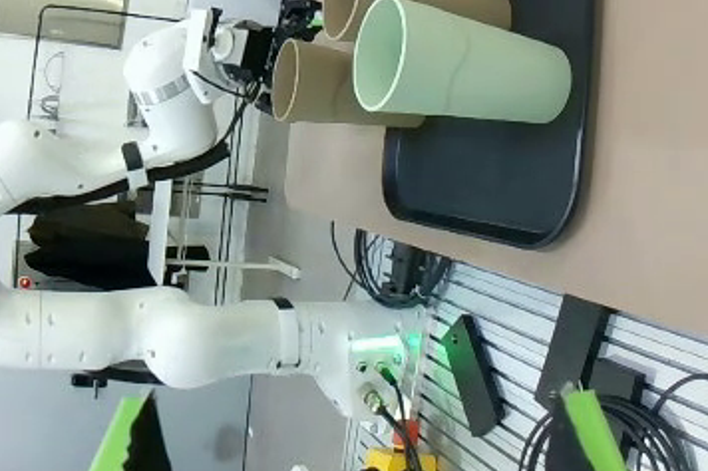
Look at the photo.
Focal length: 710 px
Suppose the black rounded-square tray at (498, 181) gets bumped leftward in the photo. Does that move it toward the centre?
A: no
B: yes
B: yes
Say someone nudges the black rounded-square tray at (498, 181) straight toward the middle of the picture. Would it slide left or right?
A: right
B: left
B: left
